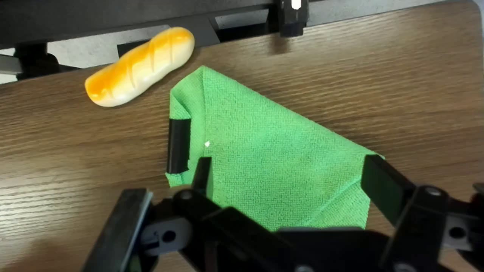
(1) How wide does the bread roll measure in centimetres?
Solution: 3.4 cm.
(2) How long is it, the bread roll in centimetres?
Solution: 10.5 cm.
(3) I'd like the distance from the camera to the black clamp. (in centimetres)
Solution: 21.2 cm.
(4) Straight-line distance, the black clamp near (293, 22) to the bread roll near (140, 68) in centimetres?
Solution: 13.1 cm.
